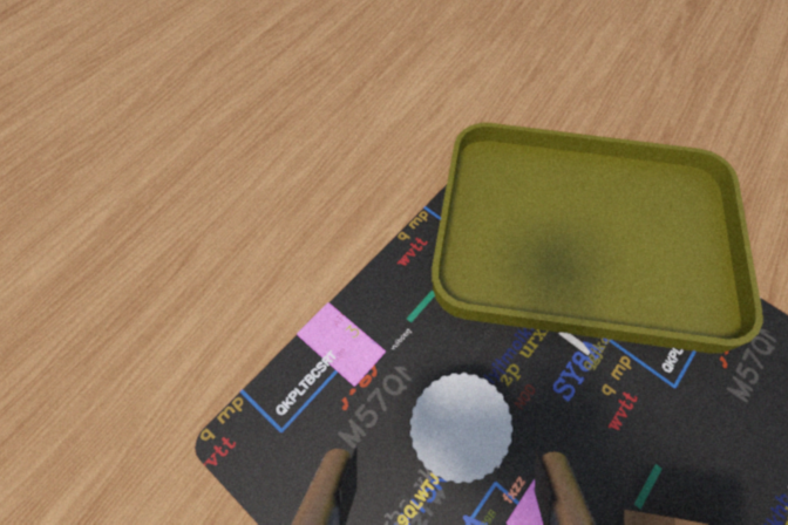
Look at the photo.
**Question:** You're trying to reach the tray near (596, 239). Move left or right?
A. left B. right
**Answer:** B

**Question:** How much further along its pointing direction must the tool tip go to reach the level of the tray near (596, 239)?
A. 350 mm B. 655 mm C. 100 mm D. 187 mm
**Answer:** D

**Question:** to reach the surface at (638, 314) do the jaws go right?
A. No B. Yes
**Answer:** B

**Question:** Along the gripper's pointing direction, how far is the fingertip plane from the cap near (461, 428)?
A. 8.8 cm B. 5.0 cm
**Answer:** A

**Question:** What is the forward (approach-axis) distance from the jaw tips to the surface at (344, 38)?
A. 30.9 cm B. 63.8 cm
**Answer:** A

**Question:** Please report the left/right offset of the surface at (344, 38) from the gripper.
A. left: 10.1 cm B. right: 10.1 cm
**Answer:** A

